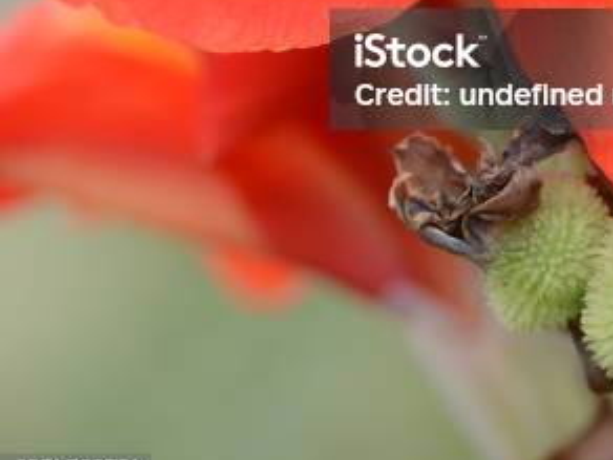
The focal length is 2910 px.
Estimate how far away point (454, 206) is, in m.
0.333
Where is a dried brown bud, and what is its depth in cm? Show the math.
Pixel: (471, 192)
Endpoints: (397, 213), (572, 133)
Apparent size = sqrt((572 - 397)**2 + (213 - 133)**2) = 192 px
Actual size ~ 2.2 cm
Distance = focal length * actual size / apparent size = 2910 * 2.2 / 192 = 33.3 cm
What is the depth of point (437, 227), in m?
0.332
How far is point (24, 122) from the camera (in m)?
0.460
